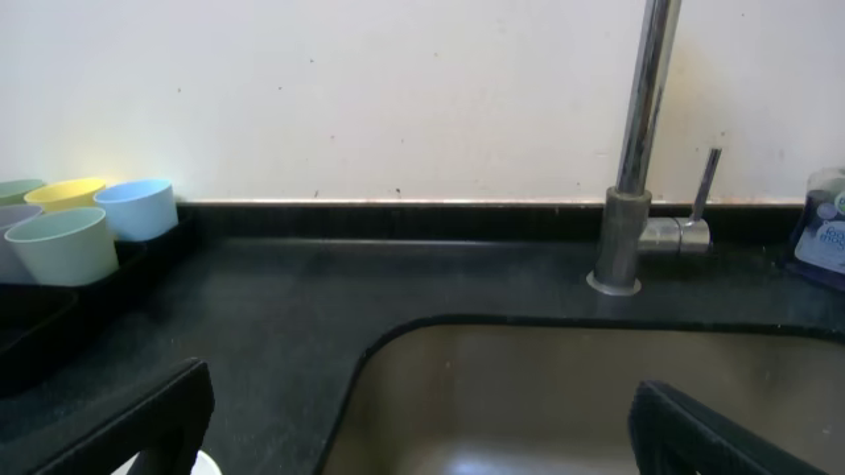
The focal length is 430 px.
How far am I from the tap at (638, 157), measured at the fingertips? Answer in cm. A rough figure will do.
34

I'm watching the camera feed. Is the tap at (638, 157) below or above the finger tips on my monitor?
above

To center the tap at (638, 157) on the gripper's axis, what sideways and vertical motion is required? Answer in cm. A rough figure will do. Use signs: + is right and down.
[18, 3]

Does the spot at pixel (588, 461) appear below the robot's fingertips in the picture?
yes

